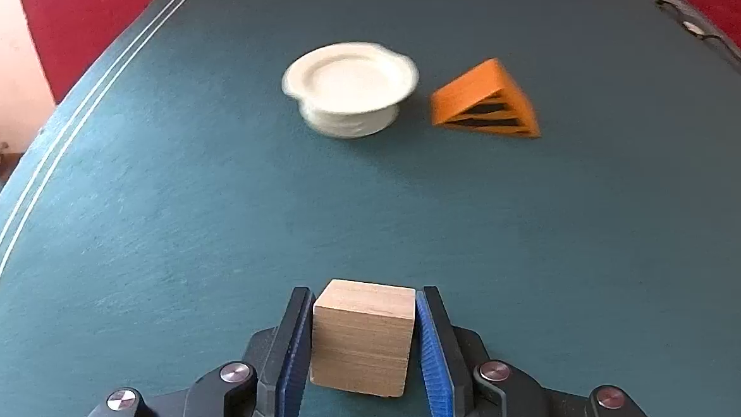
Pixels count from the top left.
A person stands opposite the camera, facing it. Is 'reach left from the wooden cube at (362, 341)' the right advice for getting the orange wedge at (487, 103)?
yes

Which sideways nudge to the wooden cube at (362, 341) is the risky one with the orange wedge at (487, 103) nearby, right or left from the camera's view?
right

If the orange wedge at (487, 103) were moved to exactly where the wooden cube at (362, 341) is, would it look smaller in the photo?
no

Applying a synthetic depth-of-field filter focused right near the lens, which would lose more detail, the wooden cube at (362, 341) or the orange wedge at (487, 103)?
the orange wedge

